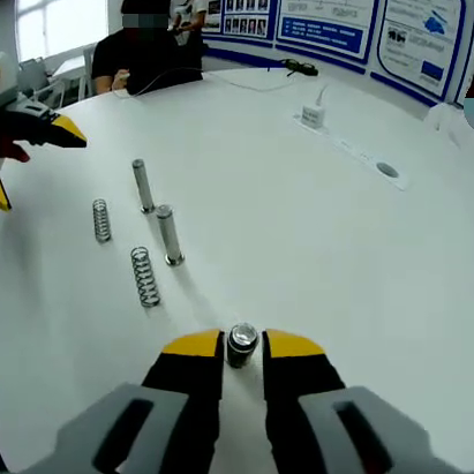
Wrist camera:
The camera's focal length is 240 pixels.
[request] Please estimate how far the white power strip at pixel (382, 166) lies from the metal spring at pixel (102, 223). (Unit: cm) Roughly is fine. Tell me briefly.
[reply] Approximately 40 centimeters.
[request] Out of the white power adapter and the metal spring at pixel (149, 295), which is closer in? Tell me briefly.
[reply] The metal spring is nearer the lens.
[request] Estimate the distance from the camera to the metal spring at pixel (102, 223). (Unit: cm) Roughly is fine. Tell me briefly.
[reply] Looks like 21 centimeters.
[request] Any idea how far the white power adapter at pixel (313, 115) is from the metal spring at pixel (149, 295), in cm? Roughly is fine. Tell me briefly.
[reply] That's roughly 39 centimeters.
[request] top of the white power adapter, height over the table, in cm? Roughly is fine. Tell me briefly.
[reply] Its top is 4 centimeters up.
